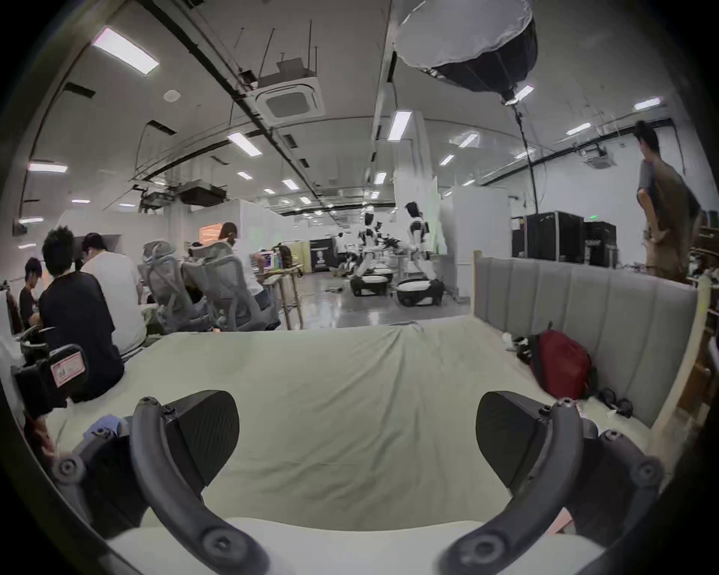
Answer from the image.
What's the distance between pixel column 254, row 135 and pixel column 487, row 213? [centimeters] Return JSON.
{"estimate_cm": 466.8}
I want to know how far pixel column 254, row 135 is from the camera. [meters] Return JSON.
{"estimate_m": 3.371}
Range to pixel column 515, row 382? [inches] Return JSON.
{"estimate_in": 20.1}
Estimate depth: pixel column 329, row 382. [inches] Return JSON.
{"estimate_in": 25.6}
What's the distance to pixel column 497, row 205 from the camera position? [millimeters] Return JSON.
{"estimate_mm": 2669}
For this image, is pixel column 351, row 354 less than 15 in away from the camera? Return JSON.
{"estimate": false}
